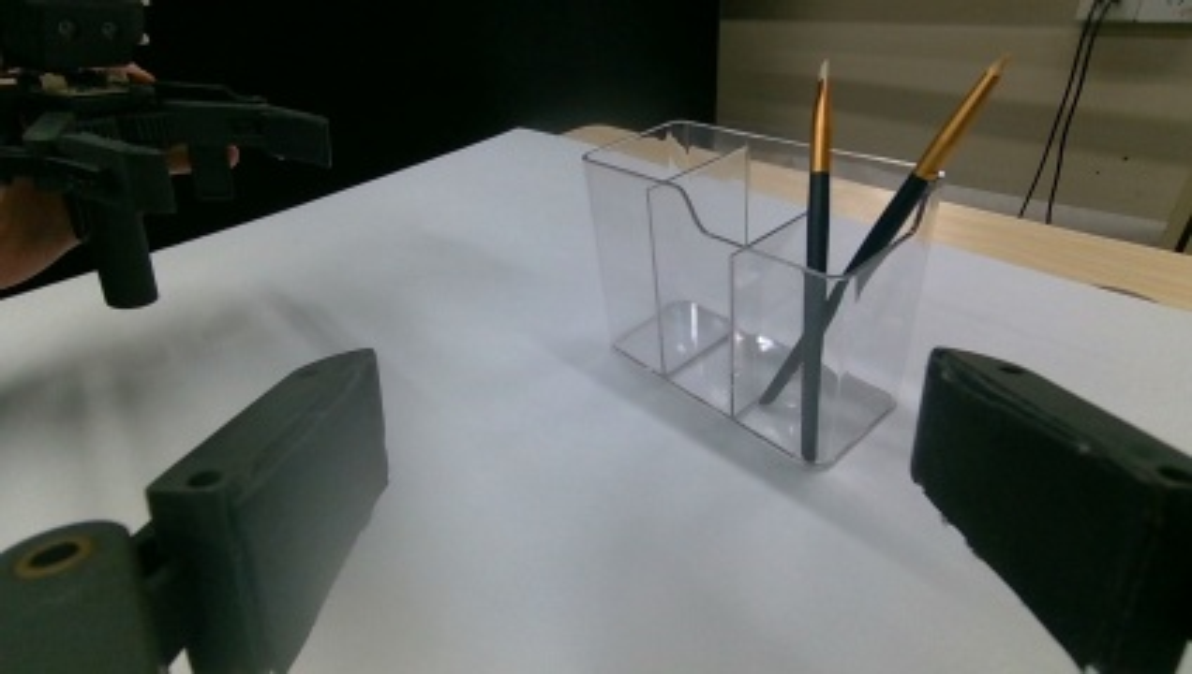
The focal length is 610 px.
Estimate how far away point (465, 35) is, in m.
0.88
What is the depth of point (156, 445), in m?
0.29
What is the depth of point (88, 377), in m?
0.35
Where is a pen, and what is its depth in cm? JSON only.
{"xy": [901, 206], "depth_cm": 20.5}
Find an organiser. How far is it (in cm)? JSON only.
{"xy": [659, 220], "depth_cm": 23.4}
